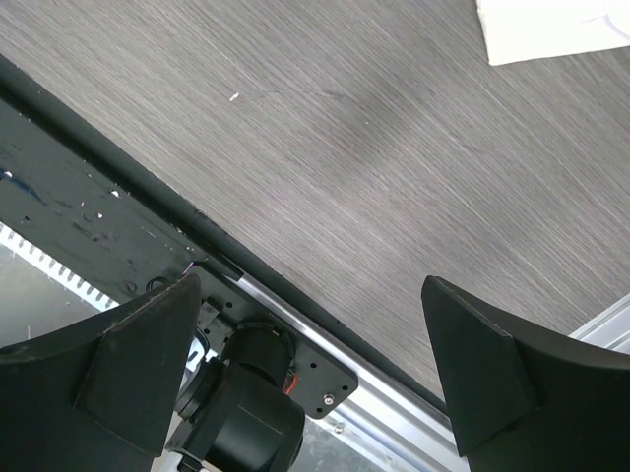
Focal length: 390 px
Give me the depth of the spot at pixel <556, 180>. (Unit: cm) No need to be exact. Answer: approx. 30 centimetres
What's the distance from my viewpoint to the spot at pixel <370, 23>, in cm? No need to be exact. Answer: approx. 27 centimetres
Work out how far the spot at pixel <442, 76> is from the camera's viewpoint. (Unit: cm) No need to be exact. Answer: approx. 28 centimetres
What depth does the camera see the spot at pixel <100, 323> at, in cm? No need to be exact. Answer: approx. 9 centimetres
The spot at pixel <230, 152> or the spot at pixel <394, 27>: which one is nearer the camera? Answer: the spot at pixel <394, 27>
Along the viewing direction, how far away is the spot at pixel <271, 20>, in cm? No need to be exact. Answer: approx. 28 centimetres
Could you work out the distance between the spot at pixel <100, 323> and the spot at pixel <271, 20>, in cm? No need to be exact. Answer: approx. 25 centimetres
